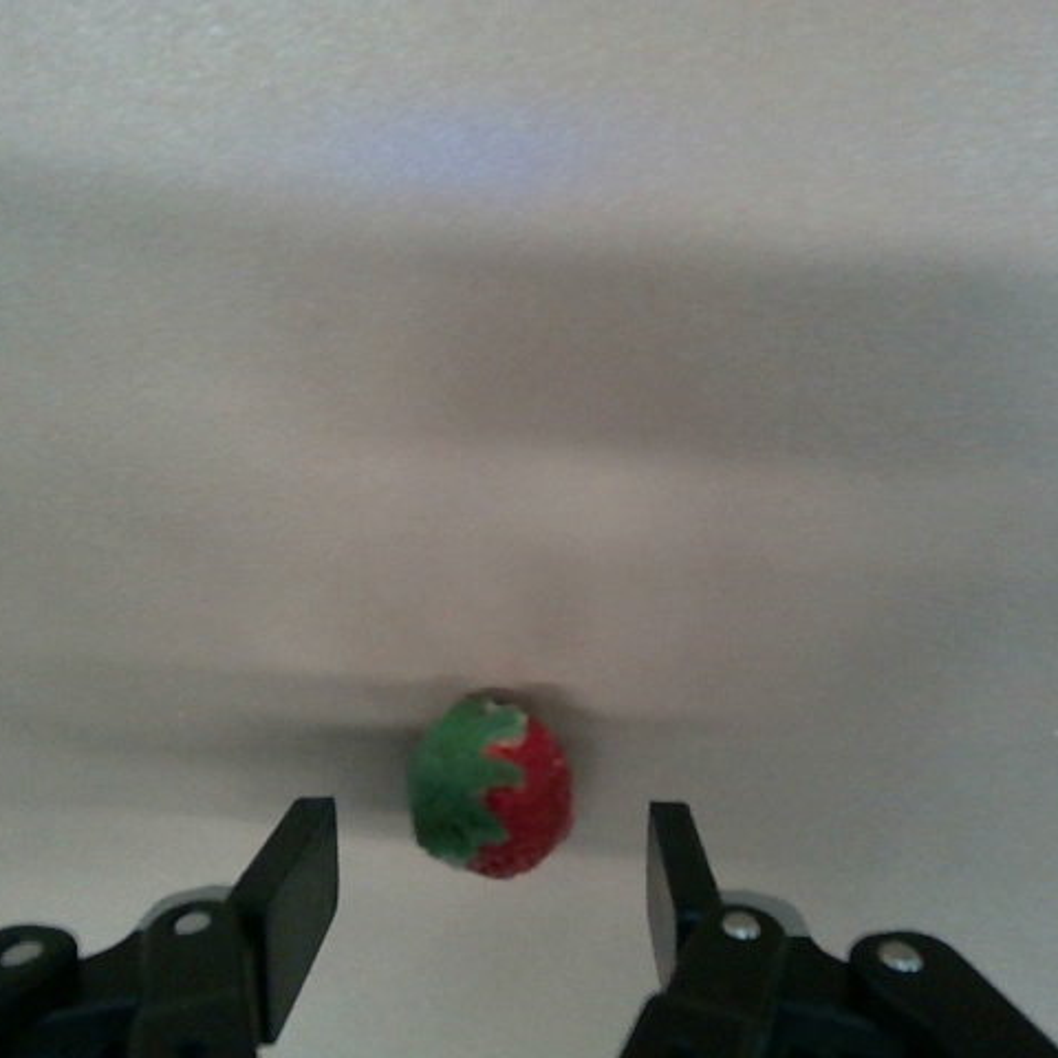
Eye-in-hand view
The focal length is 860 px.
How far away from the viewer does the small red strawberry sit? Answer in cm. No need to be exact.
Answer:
15 centimeters
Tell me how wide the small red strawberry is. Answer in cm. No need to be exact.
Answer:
3 centimeters
